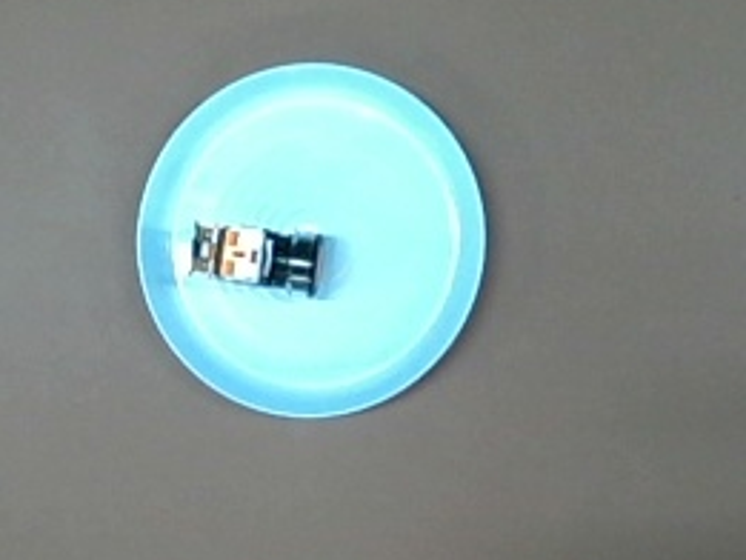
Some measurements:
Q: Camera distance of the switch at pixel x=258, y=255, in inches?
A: 22.7
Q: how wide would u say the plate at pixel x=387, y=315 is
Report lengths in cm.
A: 18.7
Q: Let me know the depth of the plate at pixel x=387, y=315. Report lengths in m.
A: 0.593
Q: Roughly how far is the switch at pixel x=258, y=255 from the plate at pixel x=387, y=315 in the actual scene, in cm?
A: 7.6
